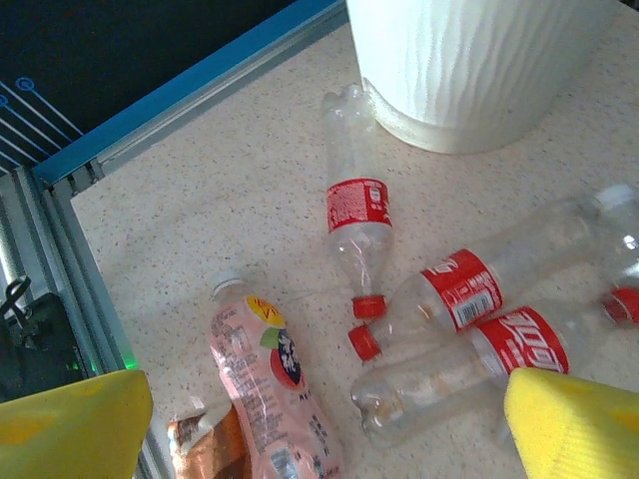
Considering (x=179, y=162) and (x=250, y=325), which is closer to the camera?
(x=250, y=325)

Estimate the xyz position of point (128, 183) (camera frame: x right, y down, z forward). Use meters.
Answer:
(-0.246, -0.077, 0.496)

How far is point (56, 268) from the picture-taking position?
0.466 metres

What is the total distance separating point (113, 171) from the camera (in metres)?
0.529

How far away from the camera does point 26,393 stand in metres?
0.340

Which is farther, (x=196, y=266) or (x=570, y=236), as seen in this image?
(x=196, y=266)

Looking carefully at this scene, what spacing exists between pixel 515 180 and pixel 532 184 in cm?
1.7

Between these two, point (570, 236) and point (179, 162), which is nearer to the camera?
point (570, 236)

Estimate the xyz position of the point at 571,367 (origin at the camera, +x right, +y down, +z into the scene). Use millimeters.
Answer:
(188, 93, 291)

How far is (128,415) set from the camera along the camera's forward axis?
0.083 m

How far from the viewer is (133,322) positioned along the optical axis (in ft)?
1.381

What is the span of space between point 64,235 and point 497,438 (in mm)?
536

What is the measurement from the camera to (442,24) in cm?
27.6

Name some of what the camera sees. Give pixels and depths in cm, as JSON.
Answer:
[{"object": "red label", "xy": [357, 204], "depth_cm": 36.5}, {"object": "crushed brown-orange bottle", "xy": [200, 445], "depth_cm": 30.5}, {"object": "pink bottle", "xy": [263, 395], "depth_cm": 31.2}]

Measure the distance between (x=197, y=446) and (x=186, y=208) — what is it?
0.266 metres

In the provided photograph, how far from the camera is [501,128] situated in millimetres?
386

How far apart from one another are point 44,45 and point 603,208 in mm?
615

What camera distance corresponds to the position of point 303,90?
50.4 centimetres
